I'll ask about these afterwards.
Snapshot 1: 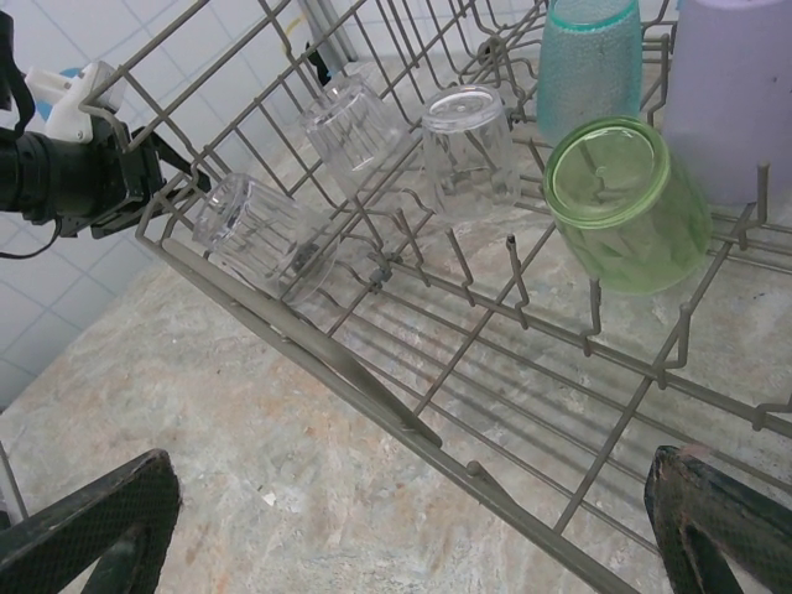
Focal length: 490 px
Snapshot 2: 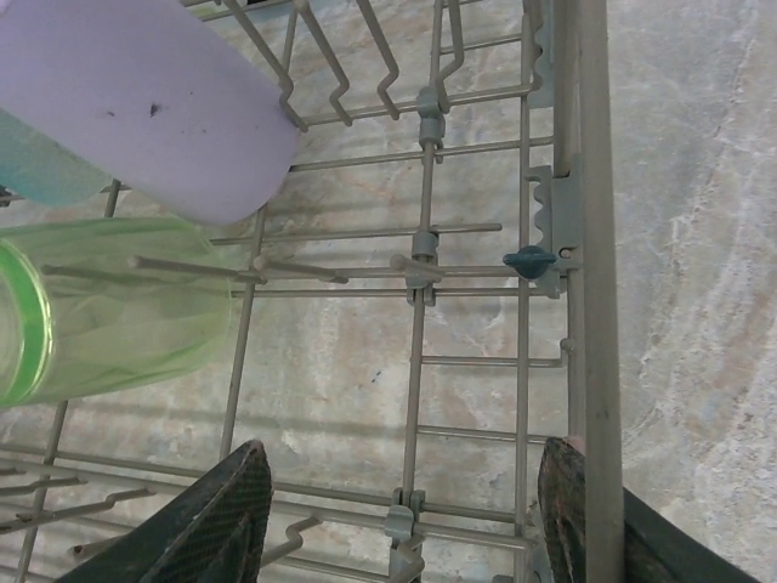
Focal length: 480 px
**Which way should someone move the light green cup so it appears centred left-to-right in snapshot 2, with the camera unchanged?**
Right.

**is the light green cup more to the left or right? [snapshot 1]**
Right.

